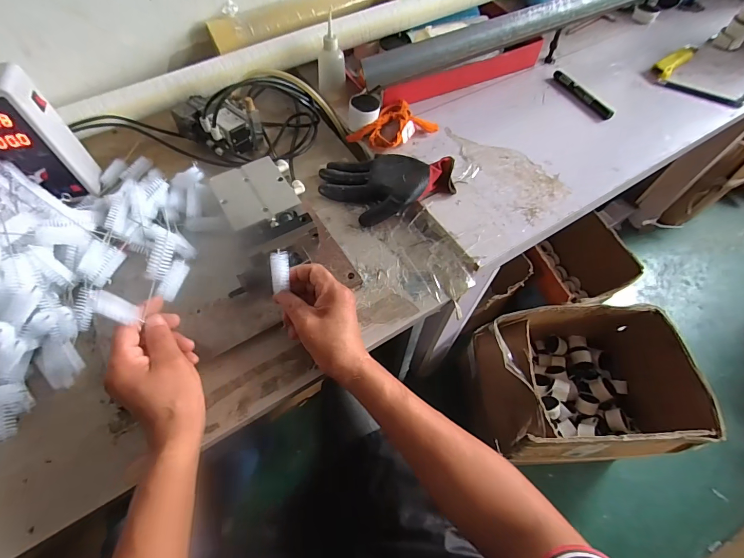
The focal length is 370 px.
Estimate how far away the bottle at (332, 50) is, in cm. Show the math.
Edges: (330, 10), (330, 100)
Real span parallel to the image plane ~ 15.0 cm
Apparent span = 100 - 10 = 90 px
Distance from the camera = focal length * real span / apparent span = 370 * 15.0 / 90 = 61.7 cm
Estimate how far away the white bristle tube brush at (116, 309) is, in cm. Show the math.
Edges: (90, 297), (143, 320)
Real span parallel to the image plane ~ 5.4 cm
Apparent span = sqrt((143 - 90)**2 + (320 - 297)**2) = 58 px
Distance from the camera = focal length * real span / apparent span = 370 * 5.4 / 58 = 34.4 cm
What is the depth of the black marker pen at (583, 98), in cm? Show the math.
Edges: (553, 72), (611, 118)
Real span parallel to the image plane ~ 13.7 cm
Apparent span = sqrt((611 - 553)**2 + (118 - 72)**2) = 74 px
Distance from the camera = focal length * real span / apparent span = 370 * 13.7 / 74 = 68.5 cm
